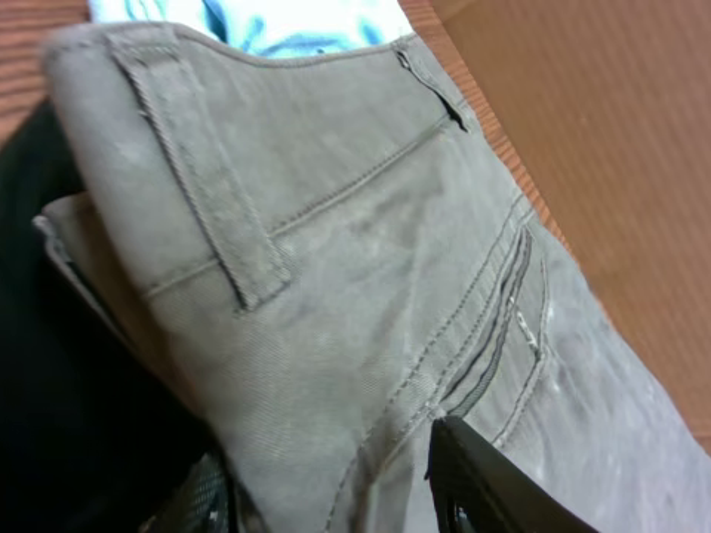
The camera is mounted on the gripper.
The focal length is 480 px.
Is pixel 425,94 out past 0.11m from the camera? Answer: yep
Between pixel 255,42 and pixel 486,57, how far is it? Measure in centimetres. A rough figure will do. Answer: 24cm
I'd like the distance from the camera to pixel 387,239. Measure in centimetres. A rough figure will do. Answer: 14cm
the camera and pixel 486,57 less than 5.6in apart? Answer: nope
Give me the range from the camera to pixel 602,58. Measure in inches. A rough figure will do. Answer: 12in
